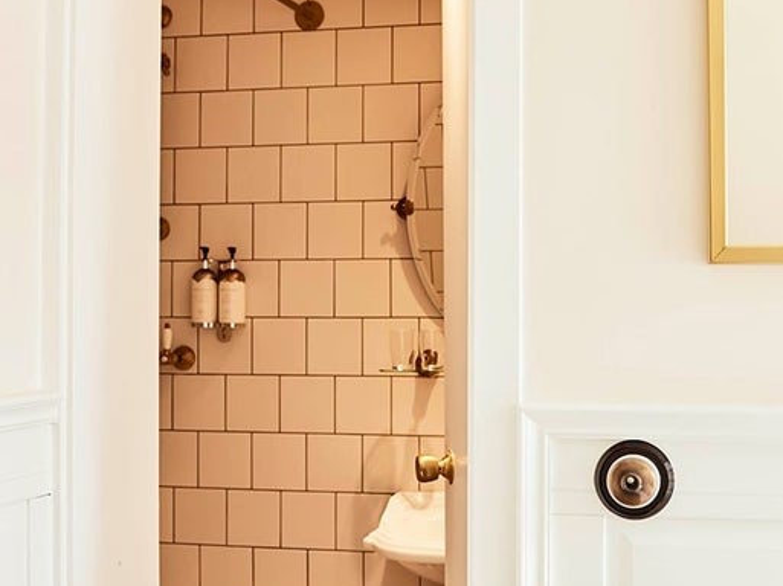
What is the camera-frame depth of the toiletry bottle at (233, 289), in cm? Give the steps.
Edges: (231, 247), (231, 331)
Actual span across the line of sight ≈ 23.9 cm
Span in the image = 331 − 247 = 84 px
Focal length ≈ 1310 px
Distance from the camera = focal length × actual span / span in the image = 1310 × 23.9 / 84 = 372.7 cm
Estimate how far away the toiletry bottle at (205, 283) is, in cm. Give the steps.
Edges: (204, 246), (204, 329)
Actual span across the line of sight ≈ 23.5 cm
Span in the image = 329 − 246 = 83 px
Distance from the camera = focal length × actual span / span in the image = 1310 × 23.5 / 83 = 370.9 cm
